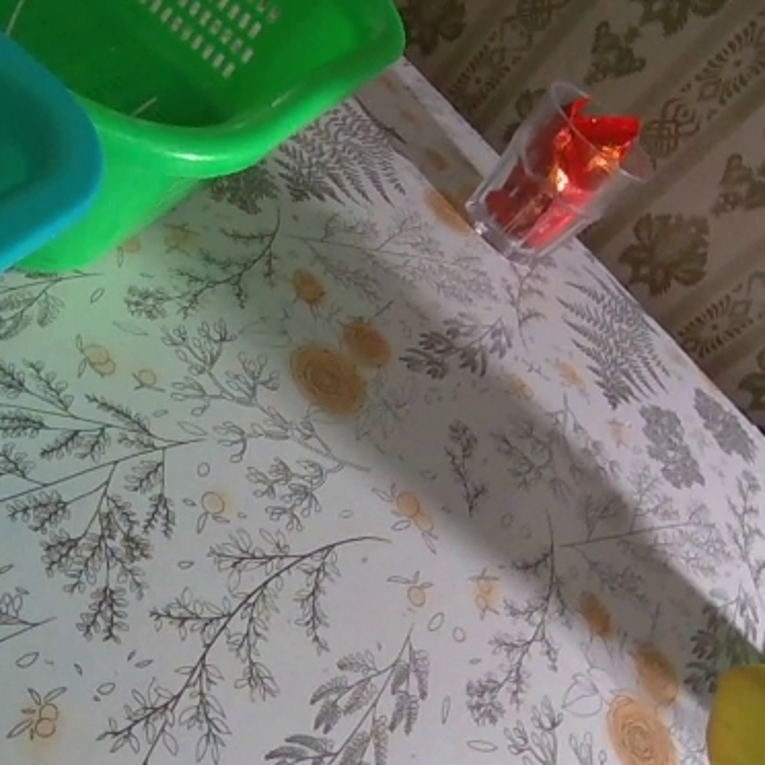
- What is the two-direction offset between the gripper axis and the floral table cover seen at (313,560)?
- Right by 0.4cm, down by 10.2cm.
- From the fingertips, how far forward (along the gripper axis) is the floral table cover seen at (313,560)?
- 17.3cm.
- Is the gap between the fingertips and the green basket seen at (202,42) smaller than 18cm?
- No.
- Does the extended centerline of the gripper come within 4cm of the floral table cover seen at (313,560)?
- No.
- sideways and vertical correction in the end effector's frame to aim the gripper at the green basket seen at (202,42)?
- Left by 5.2cm, up by 6.9cm.
